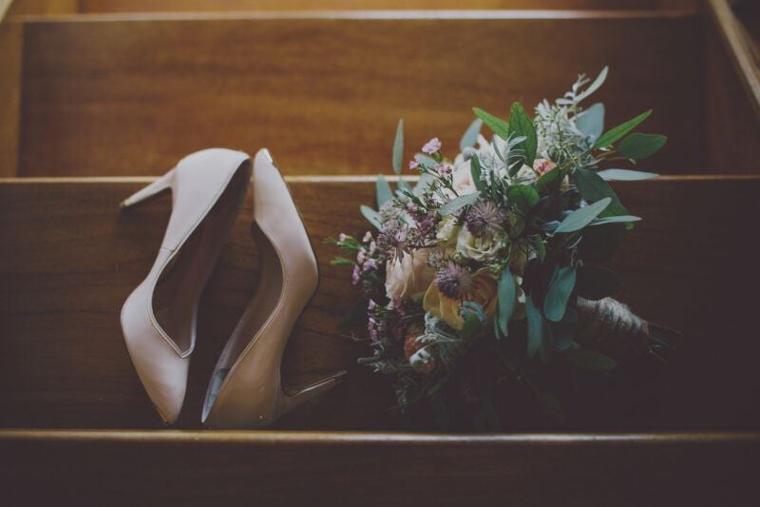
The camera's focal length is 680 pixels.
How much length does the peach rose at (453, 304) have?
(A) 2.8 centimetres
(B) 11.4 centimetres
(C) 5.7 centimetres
C
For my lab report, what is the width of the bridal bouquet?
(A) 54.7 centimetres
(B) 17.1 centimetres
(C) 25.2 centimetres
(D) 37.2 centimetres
C
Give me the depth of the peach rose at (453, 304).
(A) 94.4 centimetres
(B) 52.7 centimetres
B
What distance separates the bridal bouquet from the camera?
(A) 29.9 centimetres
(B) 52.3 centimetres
B
